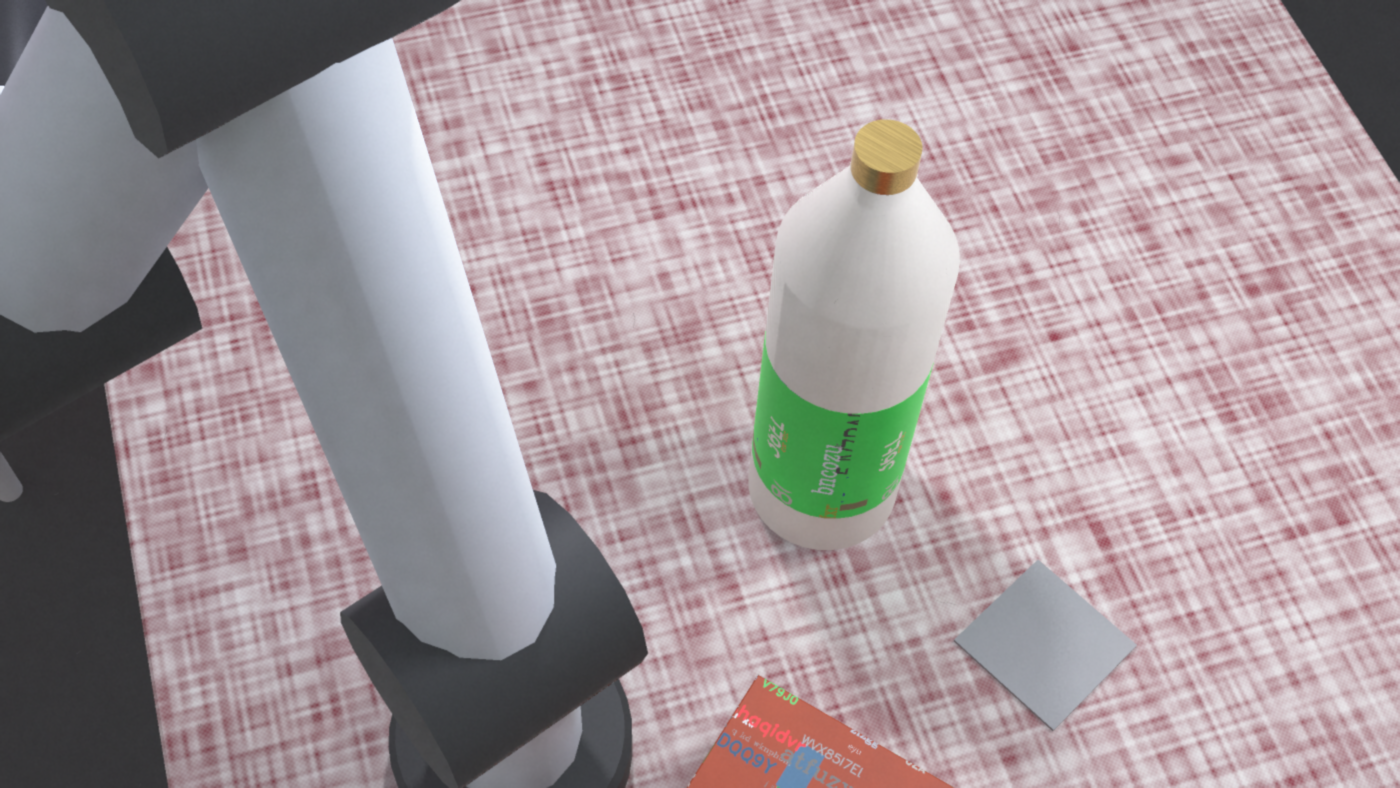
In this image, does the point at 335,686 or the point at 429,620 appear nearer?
the point at 429,620

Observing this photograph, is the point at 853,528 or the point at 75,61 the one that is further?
the point at 853,528

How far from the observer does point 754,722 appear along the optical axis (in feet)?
2.848

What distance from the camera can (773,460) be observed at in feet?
3.093

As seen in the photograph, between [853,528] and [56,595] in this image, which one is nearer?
[853,528]

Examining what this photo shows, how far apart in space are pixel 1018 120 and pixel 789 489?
14.37 inches

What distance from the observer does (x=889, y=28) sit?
1212 millimetres

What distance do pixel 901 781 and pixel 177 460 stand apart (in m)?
0.464

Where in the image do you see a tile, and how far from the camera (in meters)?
[1045, 644], 0.970 meters

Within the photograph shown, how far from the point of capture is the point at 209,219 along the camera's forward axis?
110.7cm

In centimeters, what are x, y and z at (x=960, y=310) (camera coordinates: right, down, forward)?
(16.4, -5.3, 108.9)

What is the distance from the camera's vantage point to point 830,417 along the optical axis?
2.862 ft

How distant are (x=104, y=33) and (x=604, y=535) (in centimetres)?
54.9

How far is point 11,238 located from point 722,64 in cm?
66.9

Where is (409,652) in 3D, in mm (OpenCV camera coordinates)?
(-125, 111, 742)

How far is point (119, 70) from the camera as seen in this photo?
508 millimetres

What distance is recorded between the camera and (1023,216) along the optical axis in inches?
44.48

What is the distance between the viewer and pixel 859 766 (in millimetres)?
858
